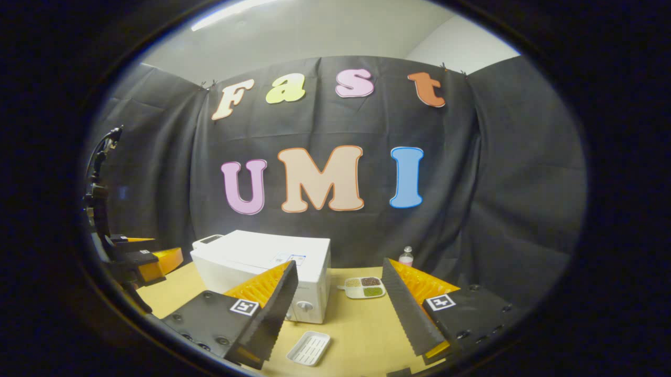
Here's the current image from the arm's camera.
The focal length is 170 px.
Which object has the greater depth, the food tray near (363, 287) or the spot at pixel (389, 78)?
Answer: The spot at pixel (389, 78)
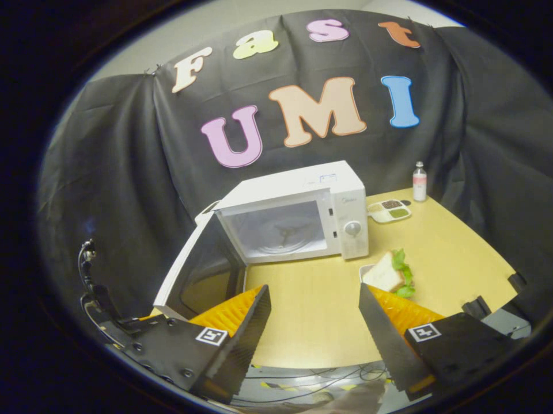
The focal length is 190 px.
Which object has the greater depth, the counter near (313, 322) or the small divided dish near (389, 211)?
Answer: The small divided dish
